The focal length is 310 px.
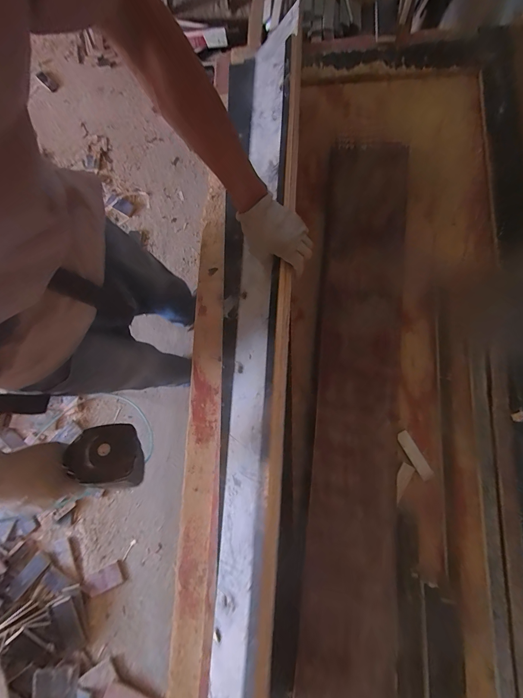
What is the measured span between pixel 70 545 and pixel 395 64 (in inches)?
79.10

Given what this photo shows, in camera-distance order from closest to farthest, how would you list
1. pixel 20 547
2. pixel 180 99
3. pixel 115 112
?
pixel 180 99 < pixel 20 547 < pixel 115 112

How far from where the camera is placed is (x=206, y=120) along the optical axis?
398mm

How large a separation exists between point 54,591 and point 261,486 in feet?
4.429

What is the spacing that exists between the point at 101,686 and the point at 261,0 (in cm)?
237.0

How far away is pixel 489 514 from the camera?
64.0 centimetres

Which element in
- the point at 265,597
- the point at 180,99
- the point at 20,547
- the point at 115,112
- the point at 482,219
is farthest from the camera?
the point at 115,112

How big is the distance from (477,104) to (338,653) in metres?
1.150

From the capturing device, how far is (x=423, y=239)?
28.87 inches

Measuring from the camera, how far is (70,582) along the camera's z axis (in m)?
1.317

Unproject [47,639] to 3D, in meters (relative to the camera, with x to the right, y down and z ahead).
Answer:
(-0.843, 1.124, 1.283)

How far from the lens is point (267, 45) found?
25.93 inches

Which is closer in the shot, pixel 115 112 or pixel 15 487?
pixel 15 487

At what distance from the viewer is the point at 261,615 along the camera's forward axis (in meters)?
0.502

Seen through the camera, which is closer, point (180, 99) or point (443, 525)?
point (180, 99)

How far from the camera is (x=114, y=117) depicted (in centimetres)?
152.6

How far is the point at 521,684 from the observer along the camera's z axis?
614mm

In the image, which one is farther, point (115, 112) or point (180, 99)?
point (115, 112)

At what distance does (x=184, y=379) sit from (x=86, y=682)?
124.7cm

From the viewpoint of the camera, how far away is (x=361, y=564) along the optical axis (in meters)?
0.593

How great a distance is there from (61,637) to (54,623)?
0.218ft

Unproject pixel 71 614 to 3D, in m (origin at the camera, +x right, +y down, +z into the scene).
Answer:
(-0.761, 1.042, 1.301)

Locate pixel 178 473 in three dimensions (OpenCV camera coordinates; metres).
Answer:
(-0.350, 0.506, 1.327)
